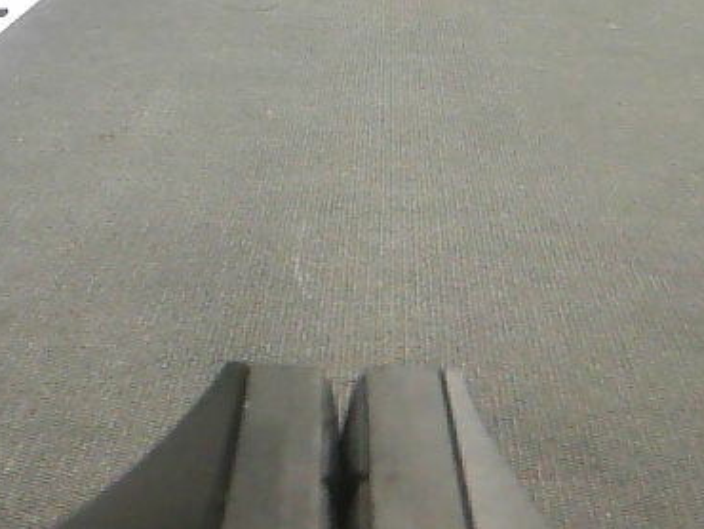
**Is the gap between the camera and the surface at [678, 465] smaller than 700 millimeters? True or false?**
true

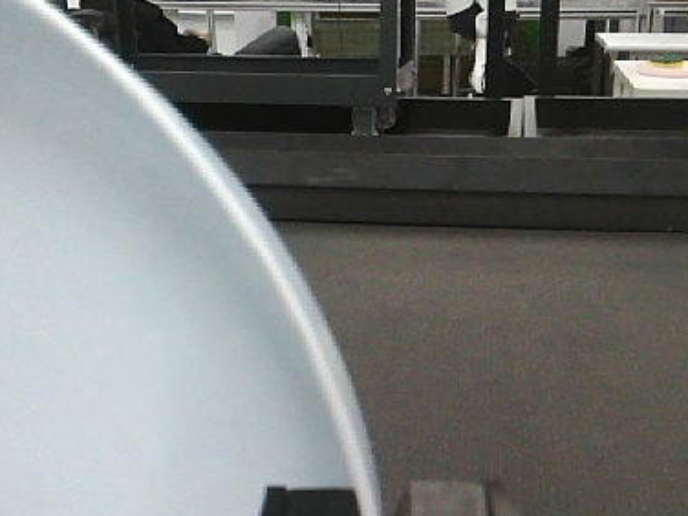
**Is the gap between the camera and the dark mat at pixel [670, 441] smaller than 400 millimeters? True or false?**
false

